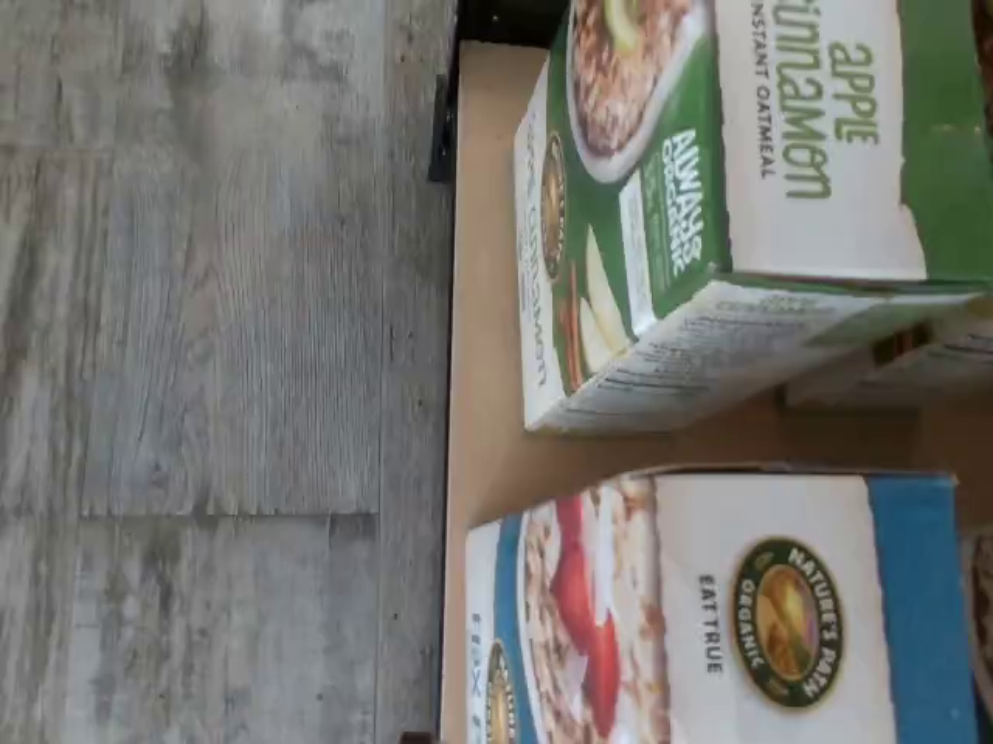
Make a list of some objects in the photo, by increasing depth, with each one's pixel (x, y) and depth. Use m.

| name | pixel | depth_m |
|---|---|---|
| blue white oatmeal box | [644, 606] | 0.166 |
| green oatmeal box | [719, 203] | 0.185 |

